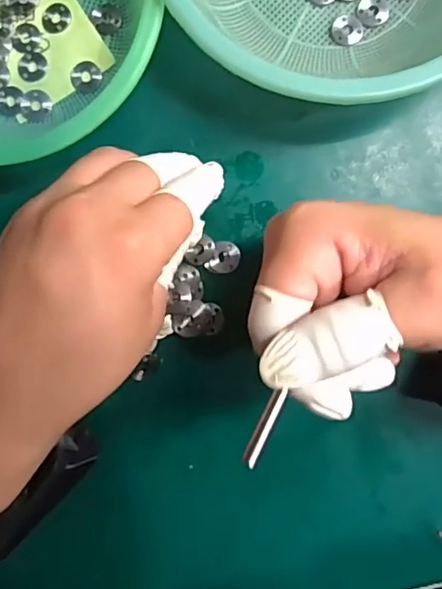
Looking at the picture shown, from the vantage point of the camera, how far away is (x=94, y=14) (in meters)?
0.28

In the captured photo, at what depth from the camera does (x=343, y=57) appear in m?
0.28

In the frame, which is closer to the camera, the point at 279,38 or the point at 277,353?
the point at 277,353

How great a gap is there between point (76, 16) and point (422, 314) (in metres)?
0.24

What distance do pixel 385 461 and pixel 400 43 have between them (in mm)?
221

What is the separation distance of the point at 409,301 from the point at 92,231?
0.380 ft

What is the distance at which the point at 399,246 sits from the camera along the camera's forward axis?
0.20 m

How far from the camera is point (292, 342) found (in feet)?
0.64

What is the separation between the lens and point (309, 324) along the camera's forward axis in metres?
0.20

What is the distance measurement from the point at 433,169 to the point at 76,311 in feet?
0.66

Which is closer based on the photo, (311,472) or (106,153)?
(106,153)

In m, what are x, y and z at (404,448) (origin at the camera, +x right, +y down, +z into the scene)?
(0.095, 0.077, 0.296)

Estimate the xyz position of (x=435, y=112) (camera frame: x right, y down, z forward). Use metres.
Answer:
(0.117, -0.099, 0.281)

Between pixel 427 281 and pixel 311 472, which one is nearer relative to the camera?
pixel 427 281

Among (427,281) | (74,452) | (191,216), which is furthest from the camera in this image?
(74,452)

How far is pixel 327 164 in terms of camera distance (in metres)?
0.29

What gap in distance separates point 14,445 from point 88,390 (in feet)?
0.11

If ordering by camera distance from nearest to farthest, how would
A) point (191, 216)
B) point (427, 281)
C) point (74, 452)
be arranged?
point (427, 281), point (191, 216), point (74, 452)

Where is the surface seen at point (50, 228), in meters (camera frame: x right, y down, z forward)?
(-0.064, -0.026, 0.205)

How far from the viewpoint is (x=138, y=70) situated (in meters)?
0.24

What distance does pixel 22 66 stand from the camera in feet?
0.96

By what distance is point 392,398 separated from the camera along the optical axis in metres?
0.29

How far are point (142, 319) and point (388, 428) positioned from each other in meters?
0.15
